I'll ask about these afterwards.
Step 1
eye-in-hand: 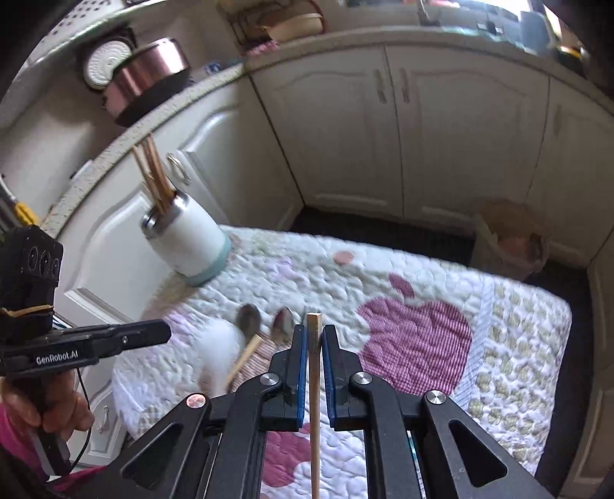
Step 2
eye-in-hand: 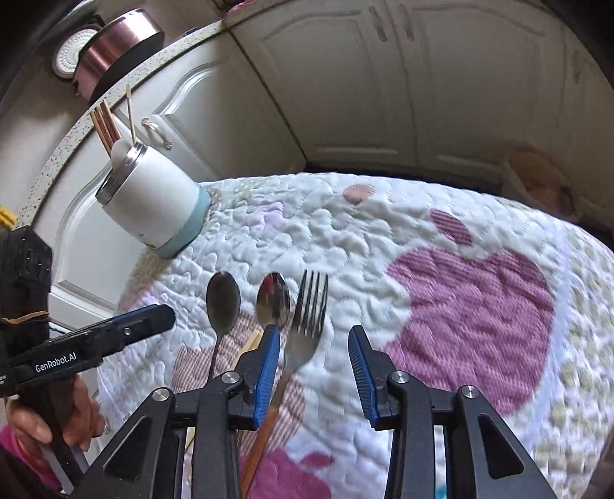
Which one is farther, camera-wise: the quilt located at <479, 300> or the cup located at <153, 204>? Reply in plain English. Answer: As for the quilt located at <479, 300> and the cup located at <153, 204>, the farther away is the cup.
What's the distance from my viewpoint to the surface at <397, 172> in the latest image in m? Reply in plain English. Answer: The surface at <397, 172> in the latest image sits 0.797 metres from the camera.
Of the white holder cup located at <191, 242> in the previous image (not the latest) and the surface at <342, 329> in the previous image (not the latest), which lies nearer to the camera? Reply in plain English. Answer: Between the surface at <342, 329> in the previous image (not the latest) and the white holder cup located at <191, 242> in the previous image (not the latest), the nearer to the camera turns out to be the surface at <342, 329> in the previous image (not the latest).
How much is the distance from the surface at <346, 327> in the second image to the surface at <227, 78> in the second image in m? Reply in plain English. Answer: Measured point to point, the surface at <346, 327> in the second image and the surface at <227, 78> in the second image are 0.736 metres apart.
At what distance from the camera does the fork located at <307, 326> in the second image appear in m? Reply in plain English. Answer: In camera coordinates, the fork located at <307, 326> in the second image has a depth of 0.158 metres.
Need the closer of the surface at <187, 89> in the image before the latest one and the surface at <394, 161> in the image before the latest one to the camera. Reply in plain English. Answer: Between the surface at <394, 161> in the image before the latest one and the surface at <187, 89> in the image before the latest one, the nearer to the camera turns out to be the surface at <187, 89> in the image before the latest one.
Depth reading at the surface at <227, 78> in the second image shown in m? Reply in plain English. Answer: The camera sees the surface at <227, 78> in the second image shown at a depth of 0.487 metres.
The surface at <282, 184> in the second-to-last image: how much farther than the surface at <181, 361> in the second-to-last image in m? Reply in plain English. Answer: Depth-wise, the surface at <282, 184> in the second-to-last image exceeds the surface at <181, 361> in the second-to-last image by 0.647 metres.
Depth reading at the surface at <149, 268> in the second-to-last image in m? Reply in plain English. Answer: From the look of it, the surface at <149, 268> in the second-to-last image is 0.509 metres from the camera.
